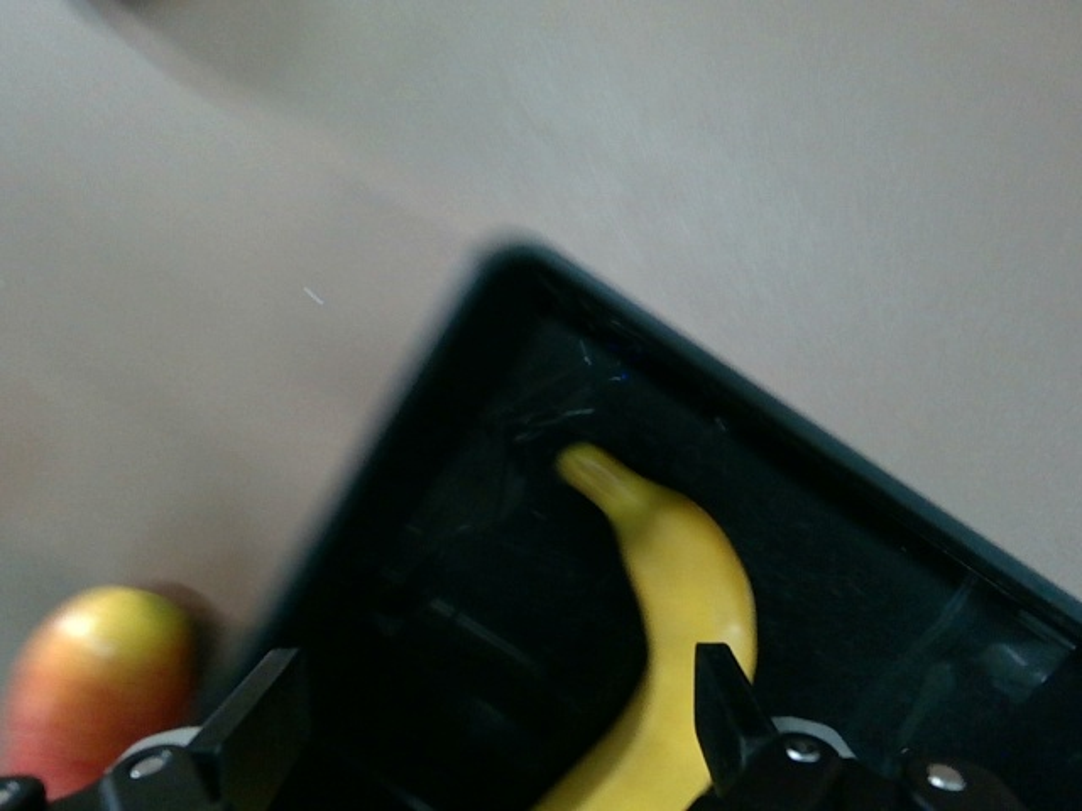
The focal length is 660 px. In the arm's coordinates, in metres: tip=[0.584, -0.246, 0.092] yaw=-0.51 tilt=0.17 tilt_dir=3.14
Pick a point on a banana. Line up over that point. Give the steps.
Banana: at (685, 583)
Going straight down, the gripper lands at: (555, 529)
Gap right in the picture ≈ 0.048 m
Gap up in the picture ≈ -0.006 m
Picture right, in the arm's axes = (cos(yaw), sin(yaw)) = (cos(-0.51), sin(-0.51)) = (0.873, -0.488)
Picture up, in the arm's axes = (-sin(yaw), cos(yaw)) = (0.488, 0.873)
Move = gap right · picture right + gap up · picture up = 0.048 · (0.873, -0.488) + (-0.006) · (0.488, 0.873) = (0.039, -0.029) m
New position = tip + move = (0.584, -0.246) + (0.039, -0.029) = (0.623, -0.275) m
Length of the move = √(0.039² + (-0.029)²) = 0.049 m
Lined up already (within 0.02 m)? 0.049 ≥ 0.02, so no
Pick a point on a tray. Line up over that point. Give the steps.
Tray: at (492, 490)
Going straight down, the gripper lands at: (555, 529)
Gap right in the picture ≈ -0.024 m
Gap up in the picture ≈ 0.015 m
Picture right, in the arm's axes = (cos(yaw), sin(yaw)) = (cos(-0.51), sin(-0.51)) = (0.873, -0.488)
Picture up, in the arm's axes = (-sin(yaw), cos(yaw)) = (0.488, 0.873)
Move = gap right · picture right + gap up · picture up = -0.024 · (0.873, -0.488) + 0.015 · (0.488, 0.873) = (-0.014, 0.025) m
New position = tip + move = (0.584, -0.246) + (-0.014, 0.025) = (0.570, -0.221) m
Length of the move = √((-0.014)² + 0.025²) = 0.029 m
Lined up already (within 0.02 m)? 0.029 ≥ 0.02, so no
